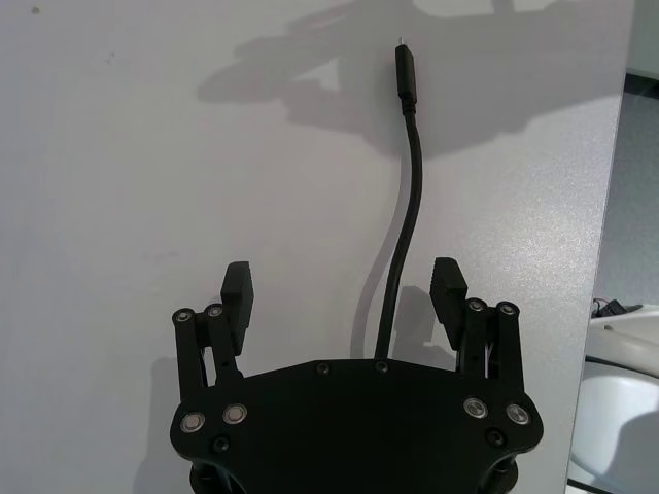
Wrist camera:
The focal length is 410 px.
Find the distance between the spot at (144, 174) and the camera. Answer in a sentence.
=> I'd estimate 201 mm.
From this vantage point, how far off is the spot at (400, 302)? Answer in a sentence.
=> I'd estimate 174 mm.
Camera distance of the spot at (233, 330)? Answer in a sentence.
=> That's 142 mm.
Given 80 mm, is the spot at (345, 136) nearer the camera than that?
=> Nope.
Work out how far the spot at (205, 114) is from the camera's viewpoint. Answer in a sentence.
=> The spot at (205, 114) sits about 210 mm away.
